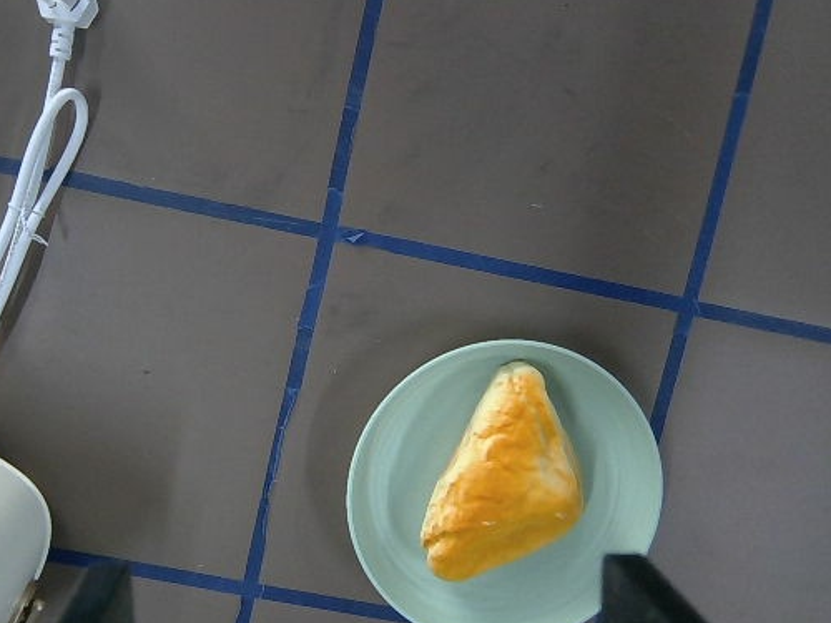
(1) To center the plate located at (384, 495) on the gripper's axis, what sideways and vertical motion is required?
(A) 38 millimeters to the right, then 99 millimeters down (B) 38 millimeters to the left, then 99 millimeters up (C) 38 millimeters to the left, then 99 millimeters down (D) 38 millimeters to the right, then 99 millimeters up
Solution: (A) 38 millimeters to the right, then 99 millimeters down
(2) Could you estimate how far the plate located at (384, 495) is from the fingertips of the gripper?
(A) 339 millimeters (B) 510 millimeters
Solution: (A) 339 millimeters
